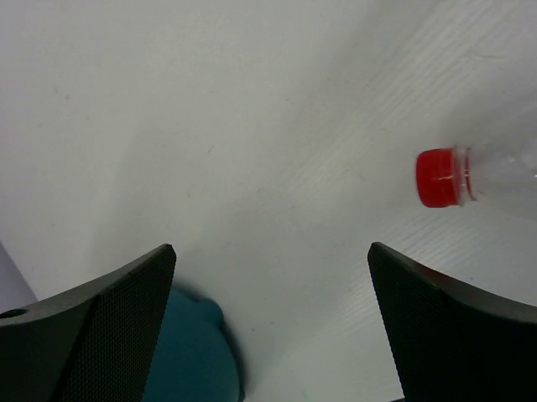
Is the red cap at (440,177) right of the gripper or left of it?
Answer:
Right
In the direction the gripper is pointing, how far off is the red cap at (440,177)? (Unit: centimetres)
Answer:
3.5 centimetres
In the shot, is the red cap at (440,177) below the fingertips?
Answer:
No
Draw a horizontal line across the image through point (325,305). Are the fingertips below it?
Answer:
No
